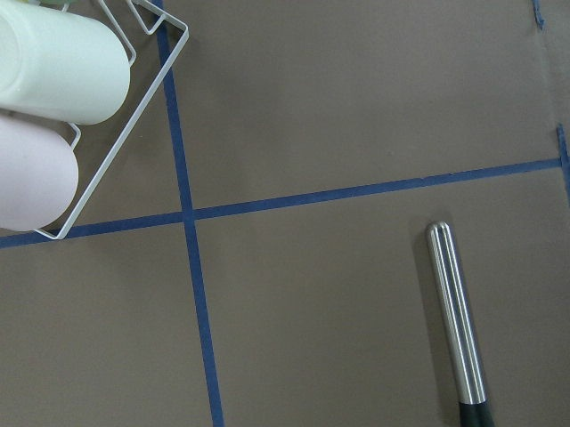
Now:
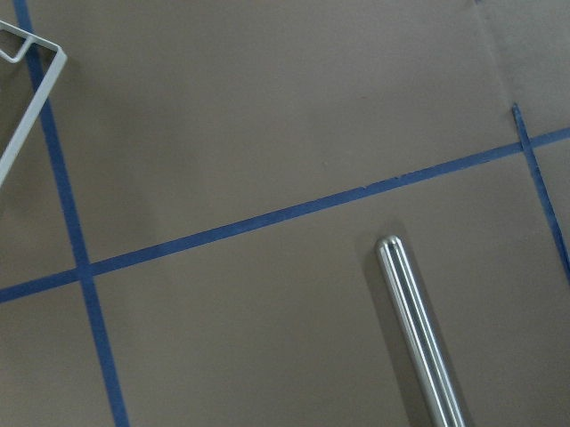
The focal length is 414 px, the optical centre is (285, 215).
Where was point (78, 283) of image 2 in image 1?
[182, 224]
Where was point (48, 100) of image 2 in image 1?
[171, 70]
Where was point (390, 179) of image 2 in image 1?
[445, 174]
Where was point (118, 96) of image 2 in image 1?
[229, 74]
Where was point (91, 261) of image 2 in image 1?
[194, 207]
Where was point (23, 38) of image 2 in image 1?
[157, 15]
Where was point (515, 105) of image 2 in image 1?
[560, 126]
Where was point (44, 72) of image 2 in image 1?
[170, 46]
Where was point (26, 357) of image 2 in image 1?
[133, 278]
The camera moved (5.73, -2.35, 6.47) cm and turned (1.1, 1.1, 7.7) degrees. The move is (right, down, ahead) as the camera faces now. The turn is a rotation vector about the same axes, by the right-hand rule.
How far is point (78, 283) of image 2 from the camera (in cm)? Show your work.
In image 1: (182, 224)
Lens distortion: small
Without the rotation = (182, 224) rotated by (-1.1, -1.1, -7.7) degrees = (176, 246)
Parallax in x = 176 - 78 = 98 px
Pixels from centre = 176 - 285 = -109 px
Depth = (focal length * move right - pixels from centre * move ahead) / parallax = (414 * 5.73 - (-109) * 6.47) / 98 = (2372.22 - (-705.23)) / 98 = 3077.45 / 98 = 31.4 cm
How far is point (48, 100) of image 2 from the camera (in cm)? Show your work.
In image 1: (171, 70)
Lens distortion: small
Without the rotation = (171, 70) rotated by (-1.1, -1.1, -7.7) degrees = (145, 95)
Parallax in x = 145 - 48 = 97 px
Pixels from centre = 145 - 285 = -140 px
Depth = (focal length * move right - pixels from centre * move ahead) / parallax = (414 * 5.73 - (-140) * 6.47) / 97 = (2372.22 - (-905.8)) / 97 = 3278.02 / 97 = 33.8 cm
